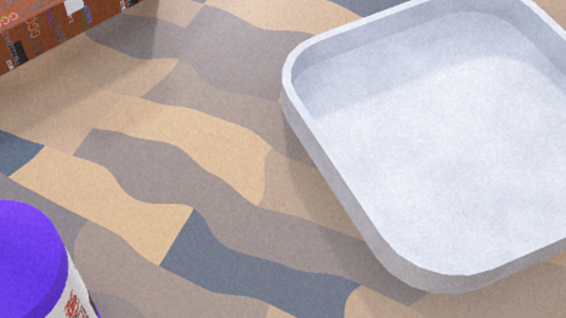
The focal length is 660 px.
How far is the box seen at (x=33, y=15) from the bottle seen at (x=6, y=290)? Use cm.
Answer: 27.0
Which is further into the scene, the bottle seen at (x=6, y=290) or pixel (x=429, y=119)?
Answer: pixel (x=429, y=119)
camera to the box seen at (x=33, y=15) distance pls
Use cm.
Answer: 47.4
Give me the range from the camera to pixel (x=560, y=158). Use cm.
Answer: 45.1
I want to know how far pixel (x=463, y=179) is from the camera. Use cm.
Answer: 43.9
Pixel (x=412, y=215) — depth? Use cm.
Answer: 42.2
